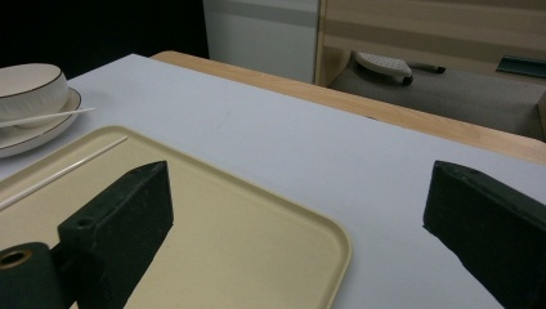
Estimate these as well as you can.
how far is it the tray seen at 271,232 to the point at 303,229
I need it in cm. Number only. 3
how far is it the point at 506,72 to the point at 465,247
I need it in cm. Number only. 143
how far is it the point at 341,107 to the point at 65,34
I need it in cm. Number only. 108
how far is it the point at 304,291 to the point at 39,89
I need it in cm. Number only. 41
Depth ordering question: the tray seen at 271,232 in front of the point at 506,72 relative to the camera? Yes
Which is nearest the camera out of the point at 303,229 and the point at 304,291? point at 304,291
